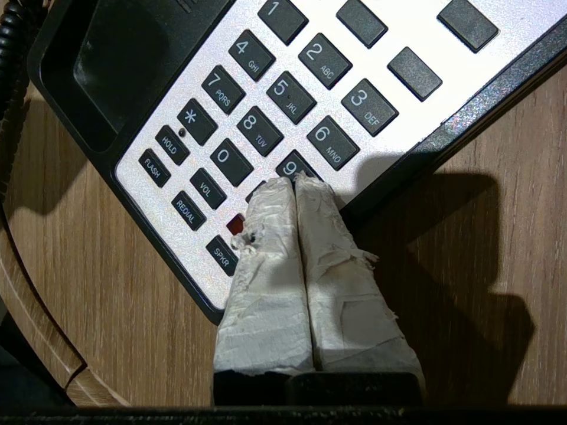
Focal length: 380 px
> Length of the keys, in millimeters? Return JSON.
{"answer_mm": 14}
